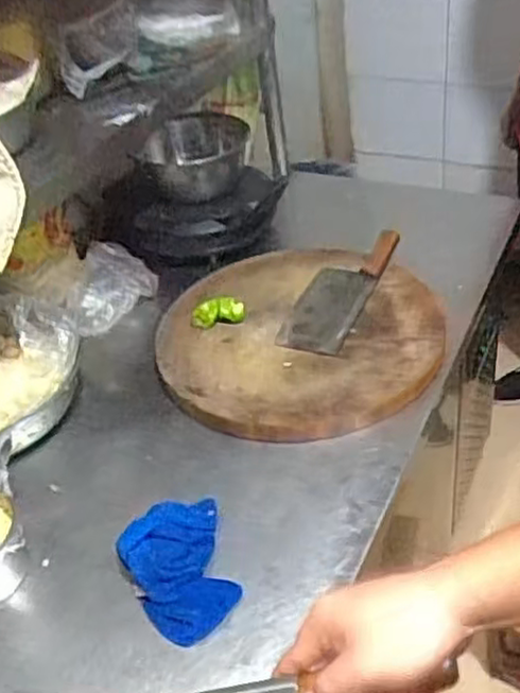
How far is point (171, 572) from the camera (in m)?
0.816
